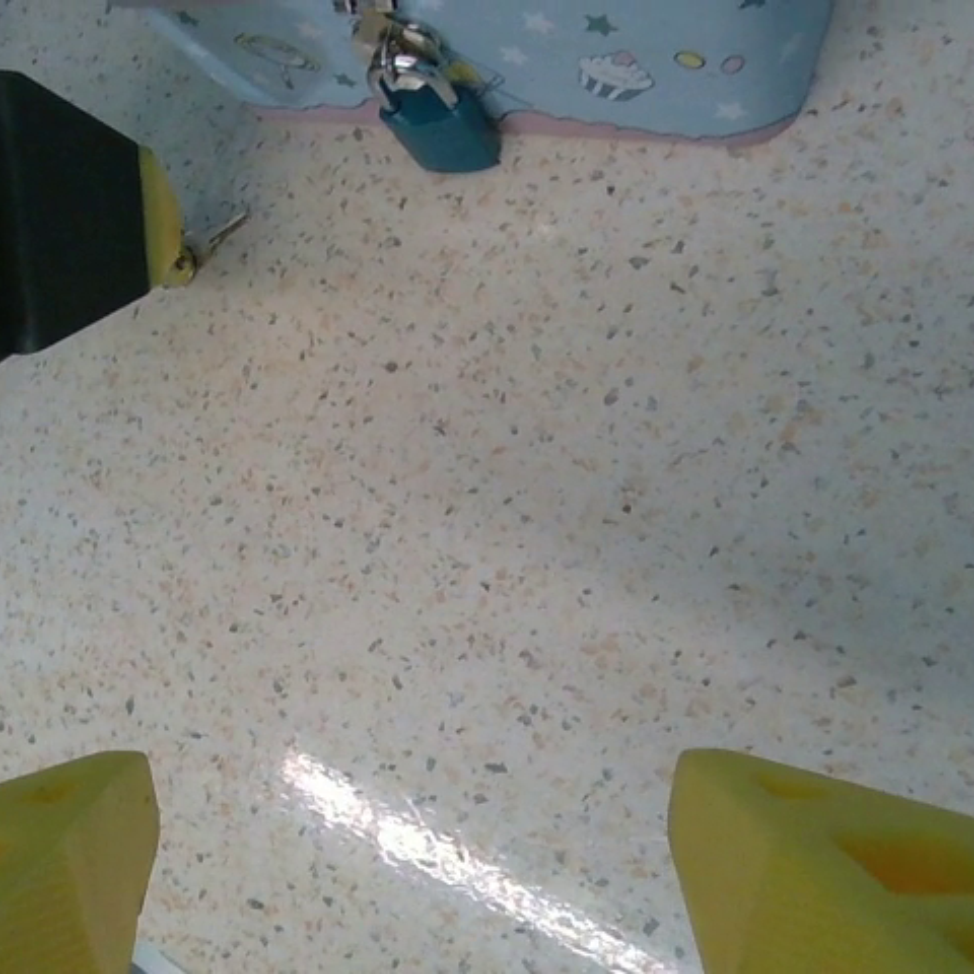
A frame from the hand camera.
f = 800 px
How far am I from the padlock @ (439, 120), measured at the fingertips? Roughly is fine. The padlock @ (439, 120) is 16 cm away.
